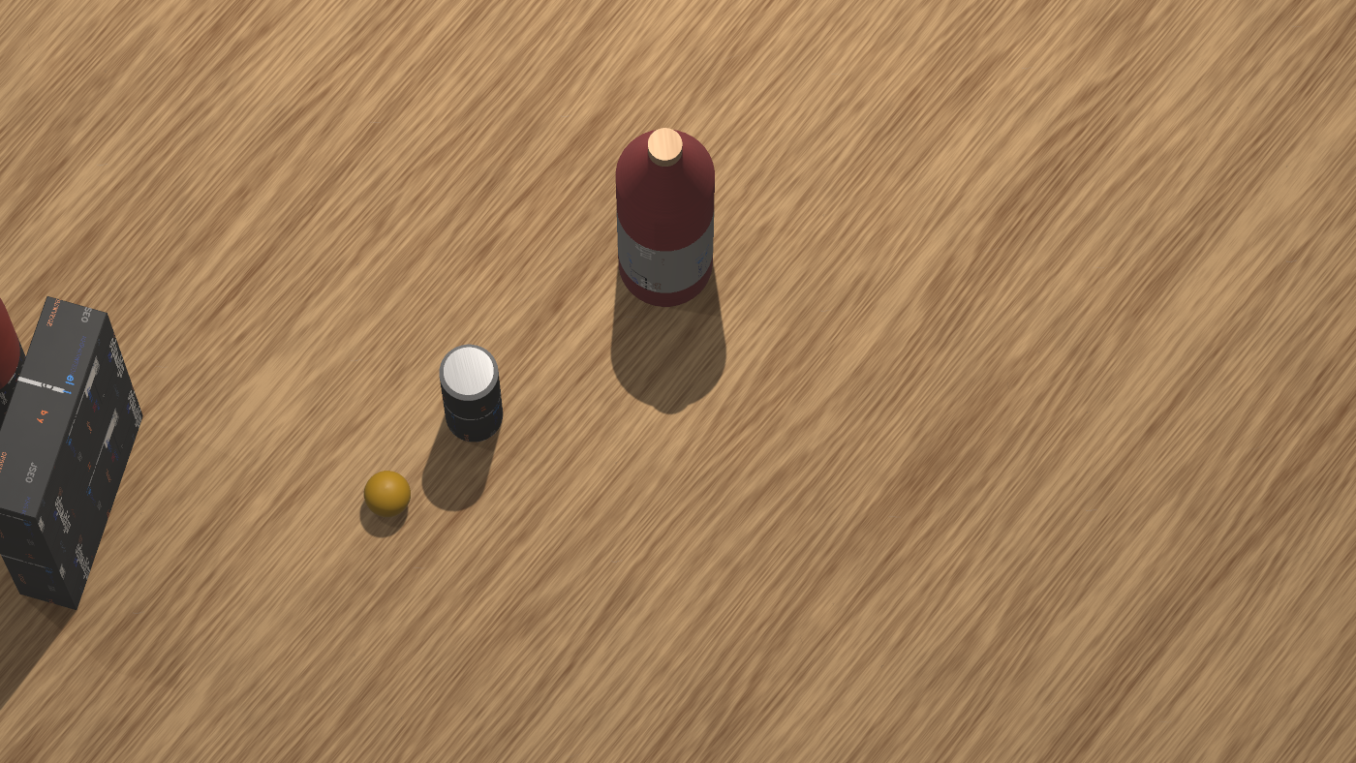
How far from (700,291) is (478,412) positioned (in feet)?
0.865

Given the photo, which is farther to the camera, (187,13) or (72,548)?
(187,13)

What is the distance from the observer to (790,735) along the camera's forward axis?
172.00 inches

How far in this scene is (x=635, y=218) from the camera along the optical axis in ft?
14.067

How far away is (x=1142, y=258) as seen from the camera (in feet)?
14.792

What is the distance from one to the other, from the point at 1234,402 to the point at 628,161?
628 millimetres

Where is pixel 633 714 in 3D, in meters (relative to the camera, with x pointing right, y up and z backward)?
(-0.040, -0.300, -4.375)

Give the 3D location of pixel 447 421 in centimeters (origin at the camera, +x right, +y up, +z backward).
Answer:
(-21.0, -3.7, -443.3)

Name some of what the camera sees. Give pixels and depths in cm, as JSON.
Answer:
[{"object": "box", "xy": [64, 451], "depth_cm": 415.9}, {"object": "bottle", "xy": [664, 217], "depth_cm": 426.8}]

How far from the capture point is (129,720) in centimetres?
437.2

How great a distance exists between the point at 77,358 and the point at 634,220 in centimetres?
51.0

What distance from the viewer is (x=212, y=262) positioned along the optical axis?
14.784ft

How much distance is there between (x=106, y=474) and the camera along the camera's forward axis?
4.364 metres

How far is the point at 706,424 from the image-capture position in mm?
4459

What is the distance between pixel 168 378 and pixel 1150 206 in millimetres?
926

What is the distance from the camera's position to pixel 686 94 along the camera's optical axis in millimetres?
4558
